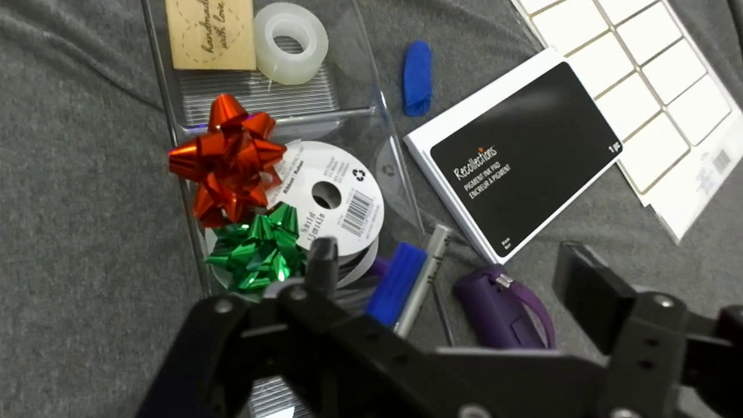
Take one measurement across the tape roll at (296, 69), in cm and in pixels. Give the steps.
Real size: about 5.2 cm
Edge pixels: (254, 45), (329, 41)
Size in pixels = sqrt((329 - 254)^2 + (45 - 41)^2) = 75 px
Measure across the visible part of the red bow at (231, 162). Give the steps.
Real size: about 6.1 cm
Edge pixels: (193, 207), (271, 117)
Size in pixels = sqrt((271 - 193)^2 + (207 - 117)^2) = 119 px
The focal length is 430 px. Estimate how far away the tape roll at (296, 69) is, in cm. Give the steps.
Distance from the camera = focal length * real size / size in pixels = 430 * 5.2 / 75 = 29.8 cm
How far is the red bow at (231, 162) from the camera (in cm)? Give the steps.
Distance from the camera = focal length * real size / size in pixels = 430 * 6.1 / 119 = 22.0 cm
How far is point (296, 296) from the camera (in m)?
0.11
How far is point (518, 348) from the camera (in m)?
0.29
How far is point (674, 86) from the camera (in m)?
0.47
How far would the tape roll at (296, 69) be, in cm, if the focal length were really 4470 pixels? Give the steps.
Distance from the camera = focal length * real size / size in pixels = 4470 * 5.2 / 75 = 309.9 cm
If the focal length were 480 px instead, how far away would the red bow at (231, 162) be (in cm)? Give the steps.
Distance from the camera = focal length * real size / size in pixels = 480 * 6.1 / 119 = 24.6 cm
